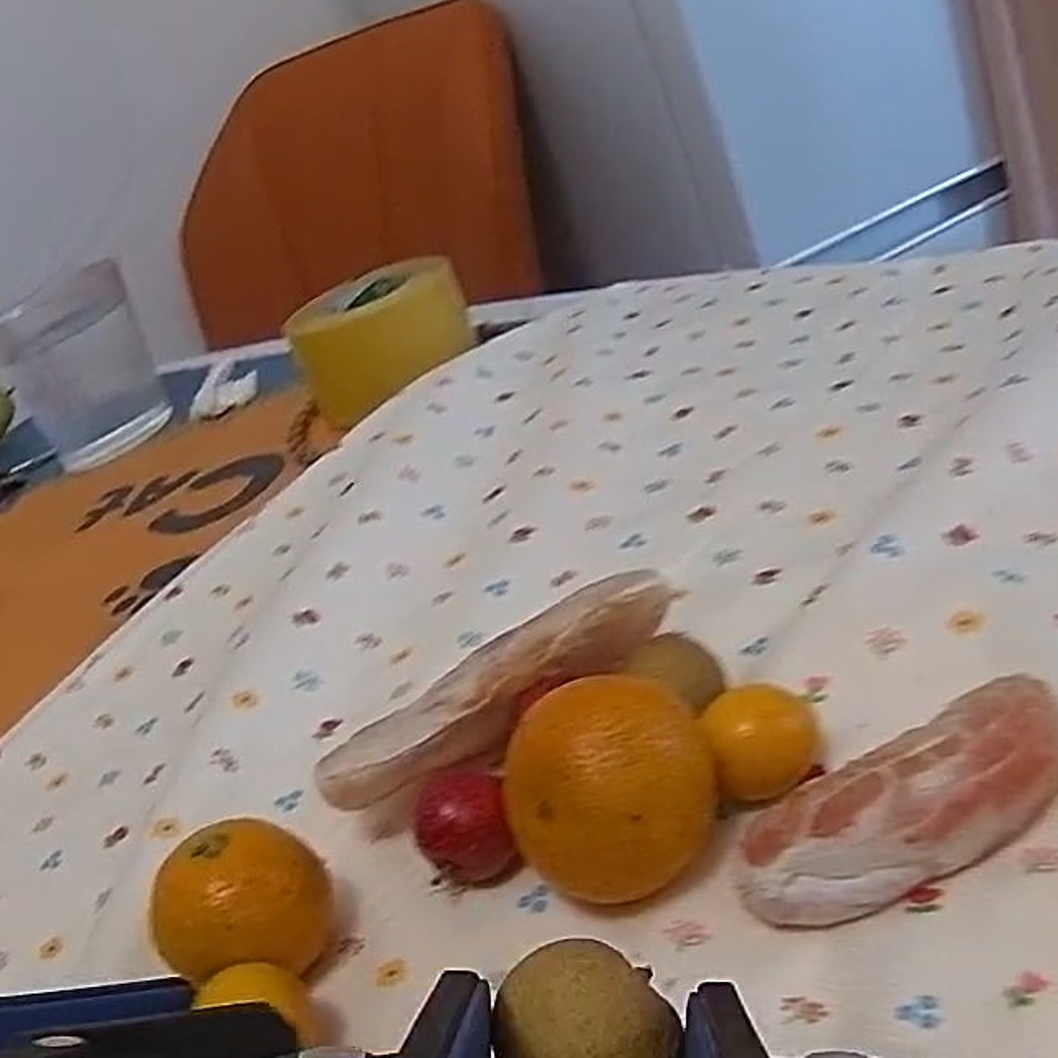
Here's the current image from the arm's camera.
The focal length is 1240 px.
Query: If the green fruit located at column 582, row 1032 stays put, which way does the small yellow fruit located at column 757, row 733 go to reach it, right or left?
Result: left
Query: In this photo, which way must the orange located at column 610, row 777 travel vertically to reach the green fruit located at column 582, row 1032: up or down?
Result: down
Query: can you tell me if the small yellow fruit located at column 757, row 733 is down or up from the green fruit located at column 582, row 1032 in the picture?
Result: up
